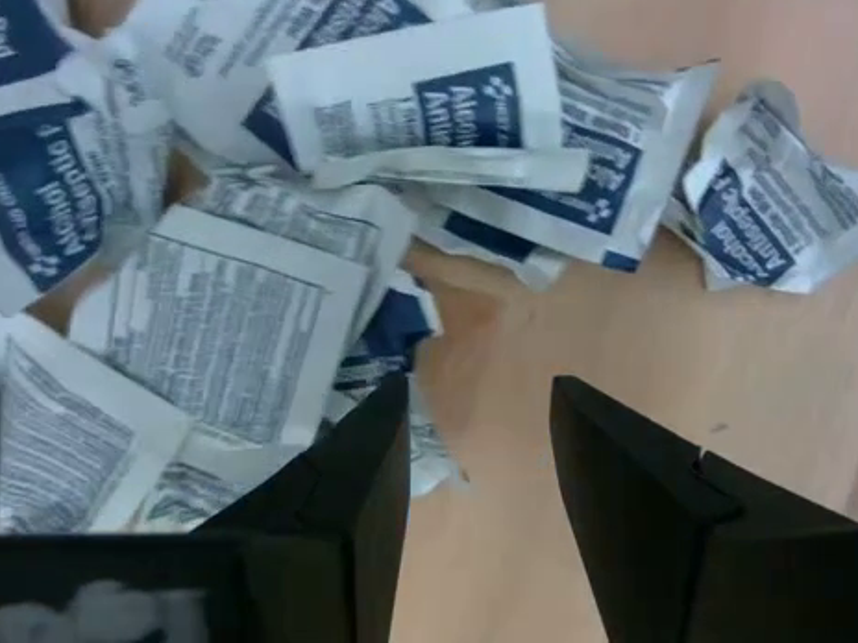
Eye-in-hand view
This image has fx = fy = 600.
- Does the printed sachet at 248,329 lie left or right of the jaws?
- Left.
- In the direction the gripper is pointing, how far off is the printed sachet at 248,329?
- 6 mm.
